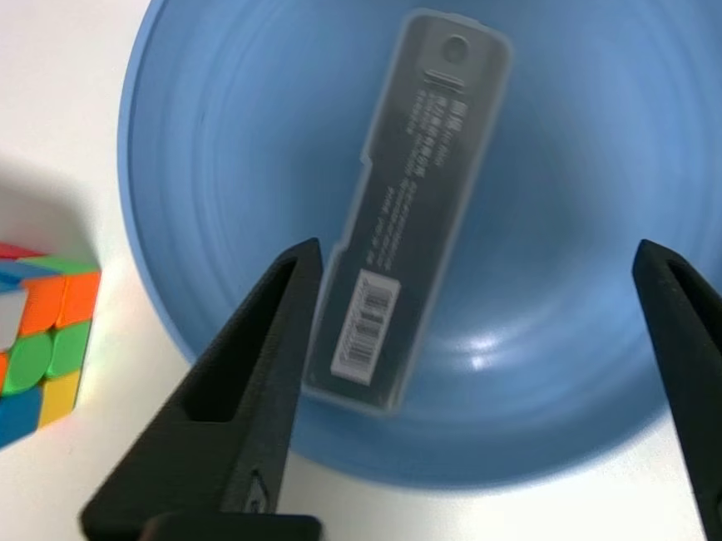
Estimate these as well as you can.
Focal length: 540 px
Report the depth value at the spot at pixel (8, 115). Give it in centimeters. 21 centimetres
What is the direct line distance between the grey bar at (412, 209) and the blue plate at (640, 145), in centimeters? 8 centimetres
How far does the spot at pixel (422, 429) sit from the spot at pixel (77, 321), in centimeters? 12 centimetres
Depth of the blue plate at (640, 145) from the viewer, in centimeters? 17 centimetres
